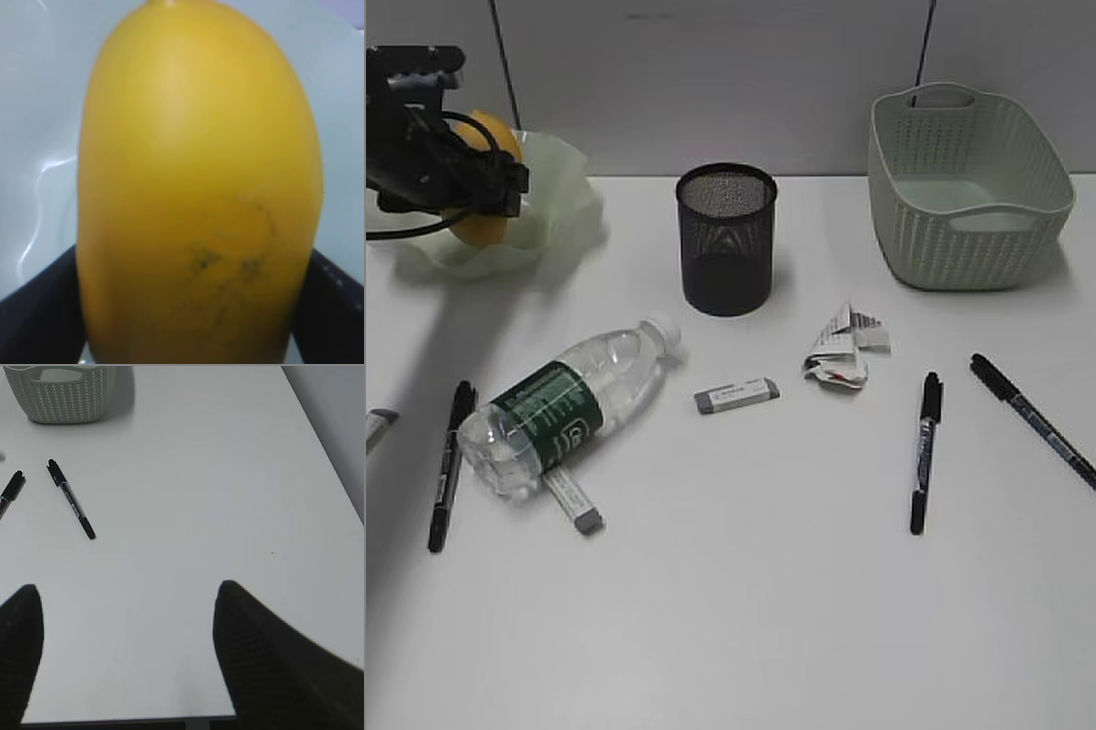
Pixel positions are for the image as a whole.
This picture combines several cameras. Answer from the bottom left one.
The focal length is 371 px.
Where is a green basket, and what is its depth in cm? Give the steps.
Pixel: (61, 392)
Endpoints: (14, 395), (111, 395)
Size in pixels = 111 - 14 = 97 px
Real size ≈ 12.9 cm
Depth = focal length × real size / size in pixels = 371 × 12.9 / 97 = 49.3 cm
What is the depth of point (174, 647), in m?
0.34
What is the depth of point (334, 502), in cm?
43.8
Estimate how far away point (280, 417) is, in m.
0.54
